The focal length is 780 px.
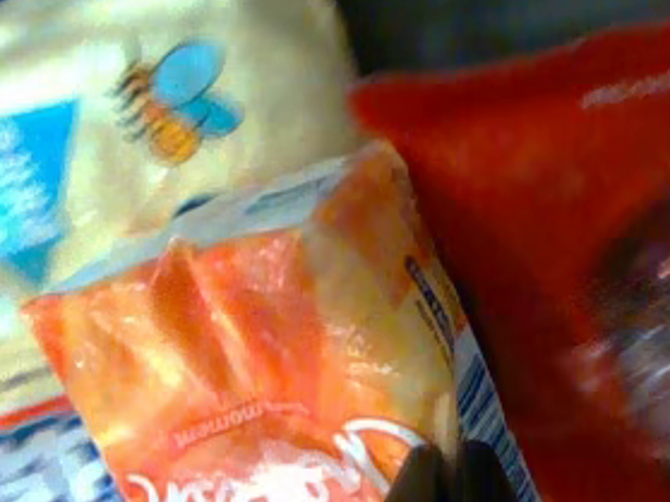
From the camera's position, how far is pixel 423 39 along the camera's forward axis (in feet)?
0.400

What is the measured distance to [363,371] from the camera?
83mm

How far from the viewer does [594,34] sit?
0.115 metres

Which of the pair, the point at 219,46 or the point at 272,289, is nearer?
the point at 272,289

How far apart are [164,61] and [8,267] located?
0.040 meters

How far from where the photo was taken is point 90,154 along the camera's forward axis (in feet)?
0.401

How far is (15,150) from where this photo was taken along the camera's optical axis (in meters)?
0.124

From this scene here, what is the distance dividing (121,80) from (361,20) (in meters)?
0.037

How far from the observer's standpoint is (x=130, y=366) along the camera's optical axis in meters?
0.096

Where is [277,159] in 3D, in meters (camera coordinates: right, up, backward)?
(-0.008, 0.014, -0.118)

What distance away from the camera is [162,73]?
11.8 centimetres

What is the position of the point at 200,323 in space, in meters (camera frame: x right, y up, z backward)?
(-0.014, -0.008, -0.090)

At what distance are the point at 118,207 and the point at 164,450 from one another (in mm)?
42

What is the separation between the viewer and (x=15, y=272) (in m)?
0.127

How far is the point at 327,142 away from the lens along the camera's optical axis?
0.118 meters

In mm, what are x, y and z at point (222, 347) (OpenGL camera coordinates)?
(-12, -11, -90)

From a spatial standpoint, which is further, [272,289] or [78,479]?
[78,479]

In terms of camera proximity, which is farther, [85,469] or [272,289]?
[85,469]

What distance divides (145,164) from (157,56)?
0.63 inches

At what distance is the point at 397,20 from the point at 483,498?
78 mm
